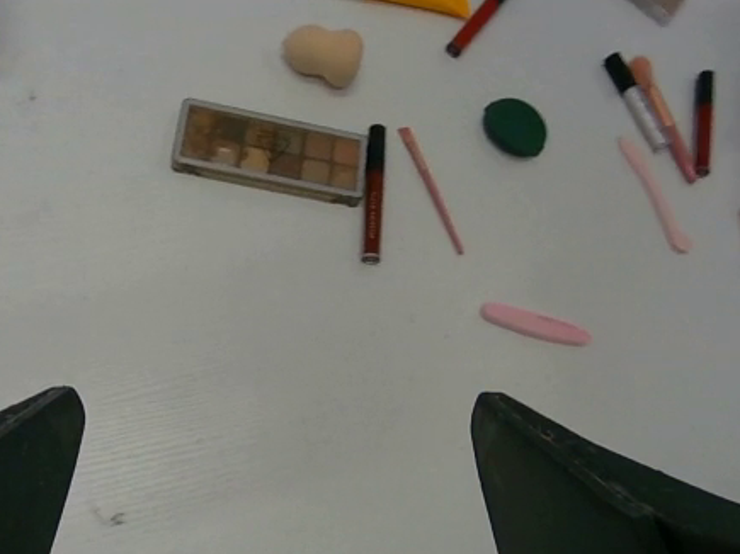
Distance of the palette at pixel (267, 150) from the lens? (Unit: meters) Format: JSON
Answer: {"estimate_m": 0.449}
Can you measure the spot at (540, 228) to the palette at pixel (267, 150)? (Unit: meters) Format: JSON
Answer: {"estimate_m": 0.204}
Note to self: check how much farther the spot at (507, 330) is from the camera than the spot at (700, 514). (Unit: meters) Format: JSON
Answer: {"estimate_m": 0.379}
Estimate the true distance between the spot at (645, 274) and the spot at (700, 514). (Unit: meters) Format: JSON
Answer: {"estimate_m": 0.462}
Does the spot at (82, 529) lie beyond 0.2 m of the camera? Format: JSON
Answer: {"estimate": true}
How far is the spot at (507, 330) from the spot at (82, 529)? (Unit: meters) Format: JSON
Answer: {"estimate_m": 0.293}
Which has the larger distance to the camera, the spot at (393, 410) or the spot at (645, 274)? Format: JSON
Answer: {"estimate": "spot at (645, 274)"}
